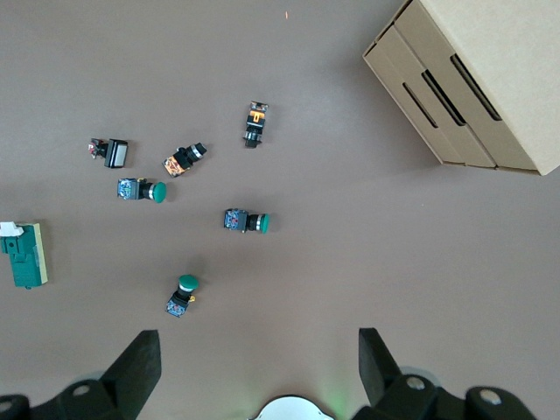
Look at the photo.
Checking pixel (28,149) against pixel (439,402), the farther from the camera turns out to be pixel (28,149).
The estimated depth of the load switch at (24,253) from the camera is 62 cm.
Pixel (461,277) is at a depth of 66 cm.
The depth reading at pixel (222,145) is 62 cm.
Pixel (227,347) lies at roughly 70 cm from the camera.
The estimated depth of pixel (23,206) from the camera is 64 cm.
